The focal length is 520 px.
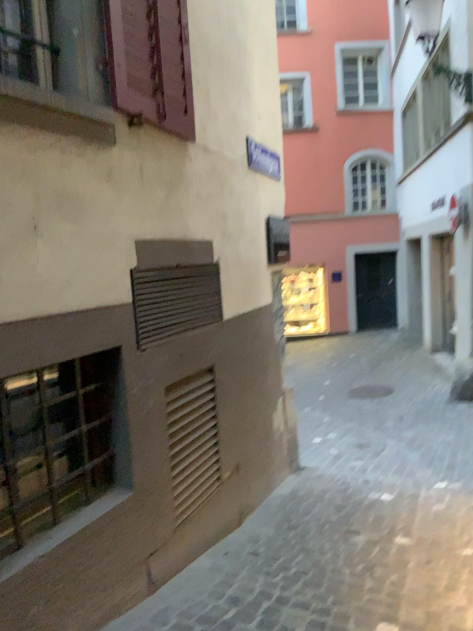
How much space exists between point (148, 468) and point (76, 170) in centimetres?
137

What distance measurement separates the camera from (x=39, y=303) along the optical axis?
1.94m

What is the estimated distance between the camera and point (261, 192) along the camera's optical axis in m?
4.04

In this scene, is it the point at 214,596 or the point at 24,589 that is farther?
the point at 214,596

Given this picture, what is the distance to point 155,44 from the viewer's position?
251 centimetres

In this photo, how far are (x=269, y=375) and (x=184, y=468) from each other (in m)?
1.38

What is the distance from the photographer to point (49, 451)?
213 centimetres

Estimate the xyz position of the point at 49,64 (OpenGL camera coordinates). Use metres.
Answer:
(-0.80, 1.07, -2.22)

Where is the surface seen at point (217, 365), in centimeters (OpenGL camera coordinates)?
(-12, -30, -316)

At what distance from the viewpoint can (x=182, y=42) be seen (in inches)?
108

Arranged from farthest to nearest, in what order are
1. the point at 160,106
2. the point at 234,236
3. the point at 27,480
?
1. the point at 234,236
2. the point at 160,106
3. the point at 27,480

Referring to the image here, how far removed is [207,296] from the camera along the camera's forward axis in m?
3.07

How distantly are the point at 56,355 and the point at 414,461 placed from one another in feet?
12.2

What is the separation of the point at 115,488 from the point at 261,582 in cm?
88

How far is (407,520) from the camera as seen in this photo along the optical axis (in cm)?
347

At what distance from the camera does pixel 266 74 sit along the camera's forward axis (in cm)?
417

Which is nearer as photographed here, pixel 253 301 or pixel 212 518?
pixel 212 518

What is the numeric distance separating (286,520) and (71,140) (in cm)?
261

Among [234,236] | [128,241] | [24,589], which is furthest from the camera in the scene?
[234,236]

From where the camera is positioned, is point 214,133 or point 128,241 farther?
point 214,133

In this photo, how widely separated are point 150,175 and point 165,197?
0.50 feet

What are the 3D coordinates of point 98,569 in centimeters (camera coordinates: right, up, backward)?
(-57, -105, -218)

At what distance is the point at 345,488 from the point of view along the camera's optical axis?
4.08m
